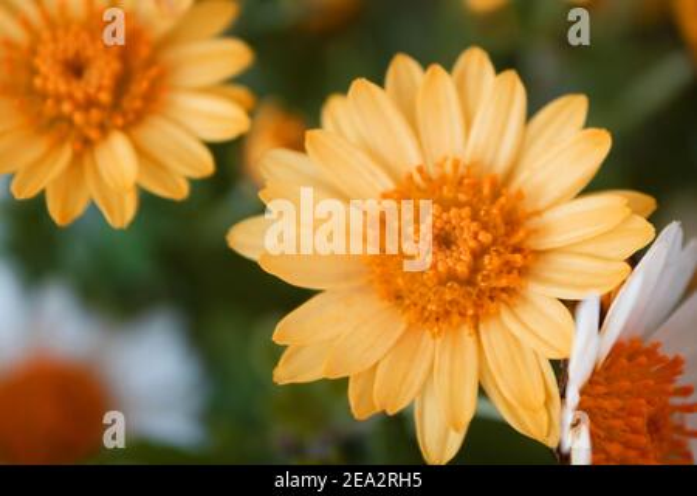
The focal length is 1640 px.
The orange disc floret at pixel (459, 250) is at a depth of 0.193 m.
In this photo, of the yellow flower at pixel (473, 247) and the point at (151, 329), the more distant one is the point at (151, 329).
Relative to the camera, the yellow petal at pixel (316, 270) sits at a depth of 0.192 m.
From where the picture was taken, the point at (301, 171) is about 0.196 m away.
The estimated depth of the point at (414, 347) from the camera is 0.191 m.
The estimated depth of the point at (222, 95) from the camera is 0.206 m.
